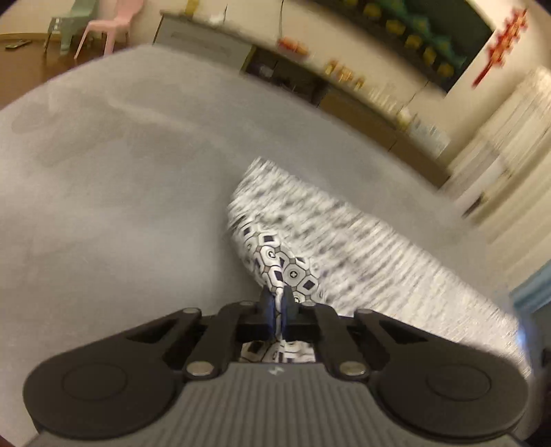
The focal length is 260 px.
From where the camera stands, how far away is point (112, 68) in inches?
11.66

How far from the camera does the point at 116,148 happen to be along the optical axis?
210 millimetres

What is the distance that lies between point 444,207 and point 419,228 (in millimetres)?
313

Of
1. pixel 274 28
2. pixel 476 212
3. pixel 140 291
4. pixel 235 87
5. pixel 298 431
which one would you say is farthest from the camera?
pixel 476 212

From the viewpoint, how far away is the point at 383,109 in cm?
144.3

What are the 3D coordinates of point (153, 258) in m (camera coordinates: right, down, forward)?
(-0.087, 0.015, 0.170)

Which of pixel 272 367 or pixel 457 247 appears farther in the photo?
pixel 457 247

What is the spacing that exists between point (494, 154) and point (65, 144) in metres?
2.166

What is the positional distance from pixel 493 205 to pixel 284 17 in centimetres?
203.4

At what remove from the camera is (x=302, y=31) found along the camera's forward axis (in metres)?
1.281

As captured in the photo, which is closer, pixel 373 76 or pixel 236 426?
pixel 236 426

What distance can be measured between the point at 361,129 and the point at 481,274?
3.866 feet

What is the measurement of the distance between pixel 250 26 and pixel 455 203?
6.337 ft

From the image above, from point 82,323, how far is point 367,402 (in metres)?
0.154

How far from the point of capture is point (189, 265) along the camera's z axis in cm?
18.2

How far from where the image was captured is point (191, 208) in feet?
0.704

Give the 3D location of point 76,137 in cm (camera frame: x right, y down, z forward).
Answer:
(-20.2, -10.1, 19.1)

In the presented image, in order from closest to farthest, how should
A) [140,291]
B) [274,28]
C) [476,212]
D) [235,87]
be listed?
[140,291] < [235,87] < [274,28] < [476,212]

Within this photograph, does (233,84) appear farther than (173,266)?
Yes

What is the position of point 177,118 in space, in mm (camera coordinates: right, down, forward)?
(-125, -150, 287)

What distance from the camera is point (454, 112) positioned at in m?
1.500

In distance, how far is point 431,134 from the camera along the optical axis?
1.594m

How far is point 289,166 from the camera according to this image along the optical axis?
13.21 inches
